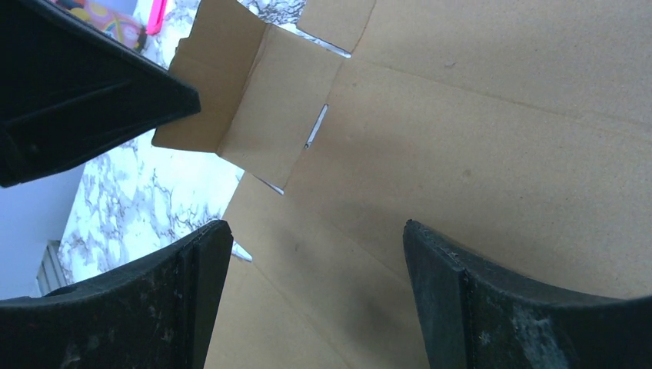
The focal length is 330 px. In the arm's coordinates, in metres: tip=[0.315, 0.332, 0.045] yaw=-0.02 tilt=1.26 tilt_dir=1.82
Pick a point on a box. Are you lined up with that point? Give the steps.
Box: at (483, 136)
Spot straight below the gripper: (356, 236)
Offset right in the picture ≈ 0.066 m
Offset up in the picture ≈ 0.035 m
Picture right, in the arm's axes = (cos(yaw), sin(yaw)) = (cos(-0.02), sin(-0.02)) = (1.000, -0.020)
Picture up, in the arm's axes = (-sin(yaw), cos(yaw)) = (0.020, 1.000)
Move = offset right × picture right + offset up × picture up = 0.066 × (1.000, -0.020) + 0.035 × (0.020, 1.000) = (0.067, 0.034) m
New position = tip + move = (0.315, 0.332) + (0.067, 0.034) = (0.382, 0.366) m
Distance to move = √(0.067² + 0.034²) = 0.075 m
Lined up (within 0.02 m)? 0.075 ≥ 0.02, so no
